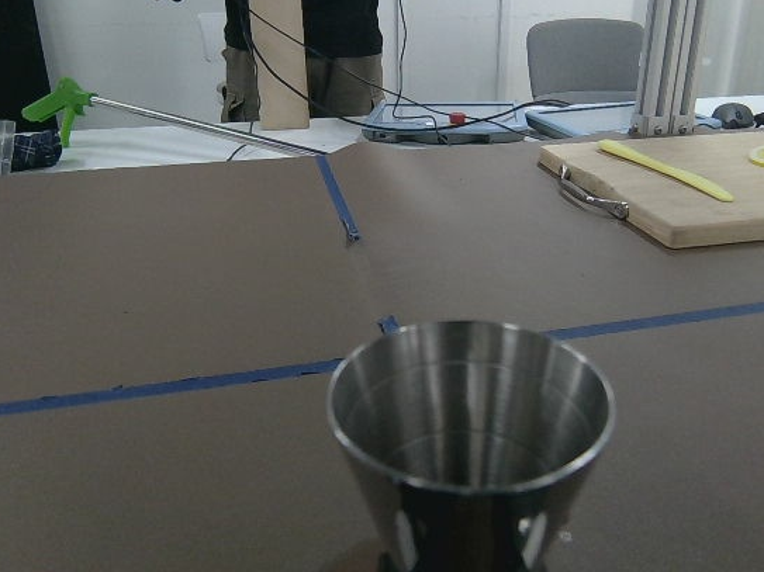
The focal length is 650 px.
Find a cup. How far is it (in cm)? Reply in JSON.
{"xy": [470, 439], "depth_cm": 21.3}
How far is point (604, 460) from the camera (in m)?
0.264
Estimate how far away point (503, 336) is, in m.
0.214
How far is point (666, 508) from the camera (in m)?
0.240
